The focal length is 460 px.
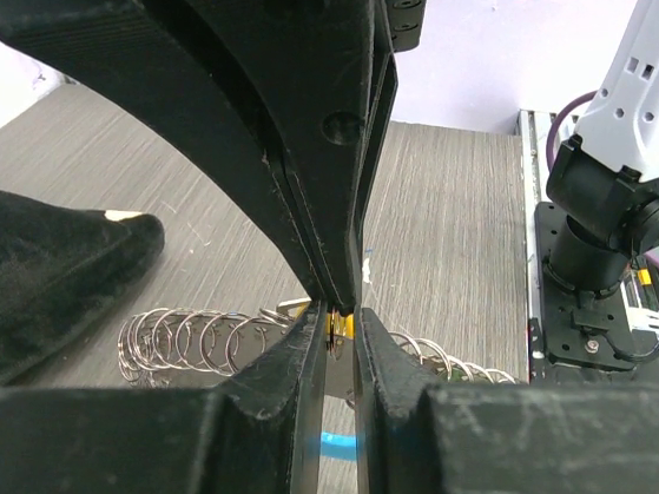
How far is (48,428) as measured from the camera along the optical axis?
0.033 m

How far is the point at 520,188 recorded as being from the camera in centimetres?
53.2

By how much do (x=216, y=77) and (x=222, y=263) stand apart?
0.401 meters

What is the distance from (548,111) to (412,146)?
0.221 m

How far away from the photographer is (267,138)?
96mm

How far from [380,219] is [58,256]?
0.988 feet

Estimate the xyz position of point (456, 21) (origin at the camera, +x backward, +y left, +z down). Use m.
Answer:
(-0.592, -0.163, -0.289)

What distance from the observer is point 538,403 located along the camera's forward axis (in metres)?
0.034

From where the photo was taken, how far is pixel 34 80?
2.404 feet

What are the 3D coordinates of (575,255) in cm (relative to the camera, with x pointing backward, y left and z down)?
(-38.8, -21.1, 0.7)

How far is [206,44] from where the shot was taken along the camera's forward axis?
2.83 inches

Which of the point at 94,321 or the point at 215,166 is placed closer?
the point at 215,166

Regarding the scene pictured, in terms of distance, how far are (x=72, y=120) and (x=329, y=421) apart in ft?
1.900

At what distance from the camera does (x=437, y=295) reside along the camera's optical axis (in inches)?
16.73

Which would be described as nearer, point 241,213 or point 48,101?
point 241,213

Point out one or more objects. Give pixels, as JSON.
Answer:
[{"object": "keyring", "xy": [191, 343]}]

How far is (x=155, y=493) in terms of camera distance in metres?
0.030

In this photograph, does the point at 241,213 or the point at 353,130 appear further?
the point at 241,213
